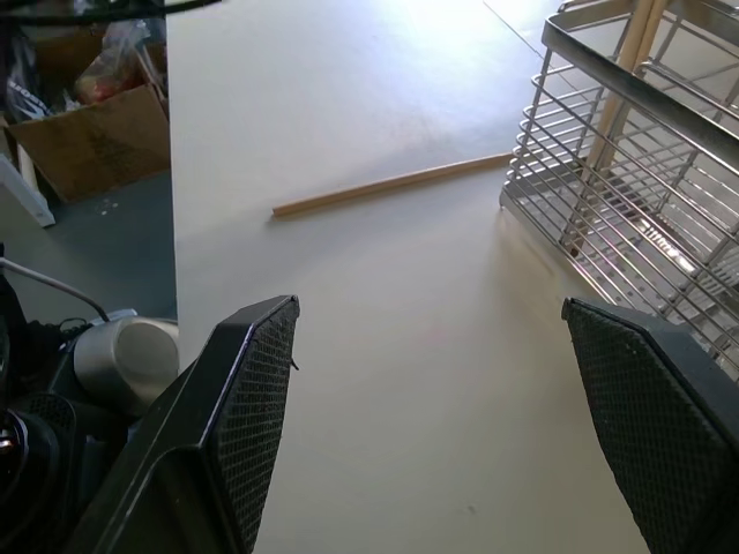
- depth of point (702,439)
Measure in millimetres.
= 59
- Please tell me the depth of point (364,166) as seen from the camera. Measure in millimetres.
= 386
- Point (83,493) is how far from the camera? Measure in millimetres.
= 307
